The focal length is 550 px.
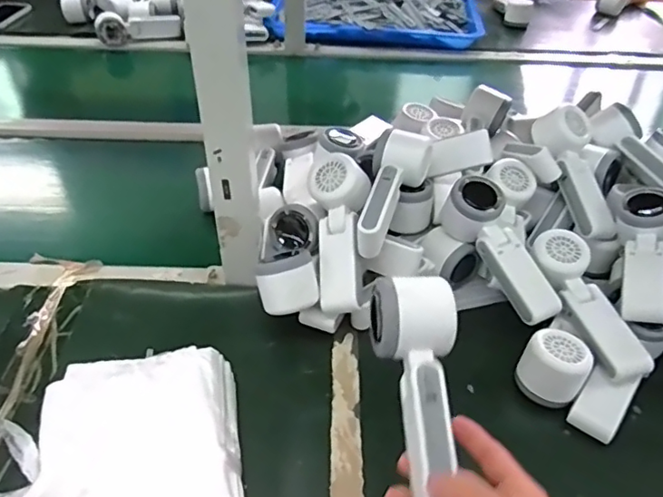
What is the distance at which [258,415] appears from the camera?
514 mm

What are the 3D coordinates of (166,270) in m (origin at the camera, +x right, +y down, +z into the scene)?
(-0.194, 0.026, 0.650)

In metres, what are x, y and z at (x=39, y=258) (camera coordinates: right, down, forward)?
(-0.354, 0.013, 0.670)

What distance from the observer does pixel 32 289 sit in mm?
621

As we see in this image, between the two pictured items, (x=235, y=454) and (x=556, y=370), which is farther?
(x=556, y=370)

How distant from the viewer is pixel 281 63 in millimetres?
1157

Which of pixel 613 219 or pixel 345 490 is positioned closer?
pixel 345 490

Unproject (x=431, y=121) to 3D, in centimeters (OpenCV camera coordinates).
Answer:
(13.0, -16.7, 72.2)

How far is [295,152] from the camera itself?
75.9 cm

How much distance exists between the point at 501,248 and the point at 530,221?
13.1cm

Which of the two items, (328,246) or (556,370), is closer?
(556,370)

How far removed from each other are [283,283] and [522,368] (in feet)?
0.81

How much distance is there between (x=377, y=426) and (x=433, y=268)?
0.620 ft

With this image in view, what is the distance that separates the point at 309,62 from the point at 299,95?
0.09 meters

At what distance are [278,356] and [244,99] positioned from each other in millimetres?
253

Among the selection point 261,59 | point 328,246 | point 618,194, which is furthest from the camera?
point 261,59

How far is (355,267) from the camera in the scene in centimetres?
54.8

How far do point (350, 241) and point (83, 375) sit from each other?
0.28 meters

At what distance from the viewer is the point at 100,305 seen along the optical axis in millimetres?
586

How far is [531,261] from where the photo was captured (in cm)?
56.8

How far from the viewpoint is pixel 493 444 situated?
387 millimetres

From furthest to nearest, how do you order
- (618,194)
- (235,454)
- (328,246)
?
1. (618,194)
2. (328,246)
3. (235,454)

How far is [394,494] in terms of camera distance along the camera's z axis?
37.1cm
